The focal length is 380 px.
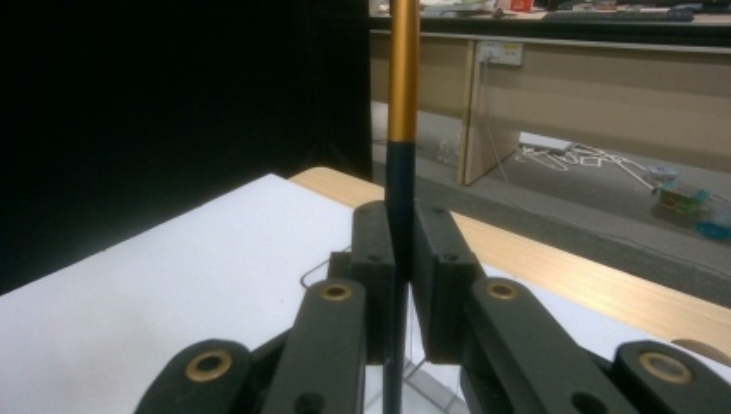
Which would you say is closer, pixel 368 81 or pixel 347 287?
pixel 347 287

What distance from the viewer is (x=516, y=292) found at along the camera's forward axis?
69 mm

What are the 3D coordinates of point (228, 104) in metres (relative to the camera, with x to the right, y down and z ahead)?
(-0.374, -0.280, 1.024)

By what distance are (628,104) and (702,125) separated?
22.4 centimetres

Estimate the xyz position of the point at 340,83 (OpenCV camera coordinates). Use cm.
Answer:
(-8.7, -43.7, 133.2)

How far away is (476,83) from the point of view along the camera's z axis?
163.9 centimetres

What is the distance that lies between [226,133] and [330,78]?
1.446 ft

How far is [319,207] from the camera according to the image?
20.18 inches

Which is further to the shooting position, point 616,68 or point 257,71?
point 616,68

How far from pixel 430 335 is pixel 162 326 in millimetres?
341

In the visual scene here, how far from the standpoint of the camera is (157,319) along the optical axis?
1.153 ft

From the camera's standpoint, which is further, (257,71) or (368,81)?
(368,81)

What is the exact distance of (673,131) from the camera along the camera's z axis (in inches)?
51.09

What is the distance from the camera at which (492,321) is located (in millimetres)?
61

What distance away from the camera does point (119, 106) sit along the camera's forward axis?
800 millimetres

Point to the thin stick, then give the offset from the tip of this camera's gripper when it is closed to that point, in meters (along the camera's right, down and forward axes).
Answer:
(402, 104), offset (0.001, -0.033, -0.016)

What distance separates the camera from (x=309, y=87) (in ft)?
4.079

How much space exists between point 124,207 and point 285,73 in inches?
23.38
